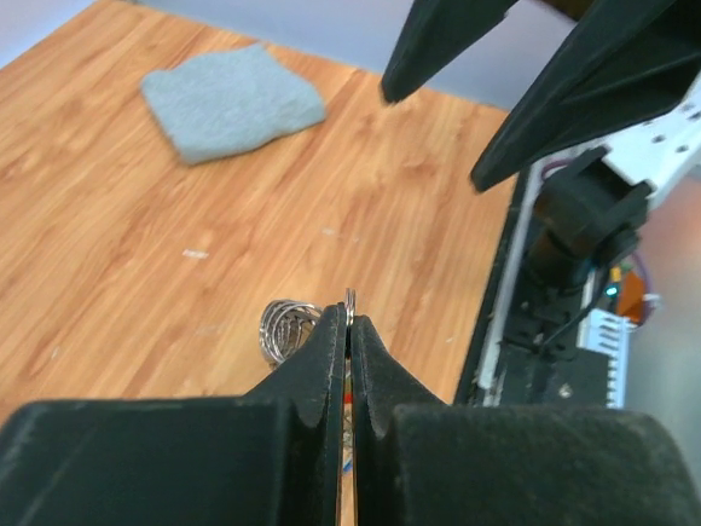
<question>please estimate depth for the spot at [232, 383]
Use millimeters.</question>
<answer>I'd estimate 424 mm.</answer>
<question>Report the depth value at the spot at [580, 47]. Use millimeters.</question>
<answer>Estimated at 133 mm.</answer>
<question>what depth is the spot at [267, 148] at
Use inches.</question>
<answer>I'd estimate 23.1 in.</answer>
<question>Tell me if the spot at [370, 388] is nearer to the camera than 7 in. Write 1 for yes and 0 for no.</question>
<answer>1</answer>
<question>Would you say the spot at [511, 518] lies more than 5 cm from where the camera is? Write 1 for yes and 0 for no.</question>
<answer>0</answer>
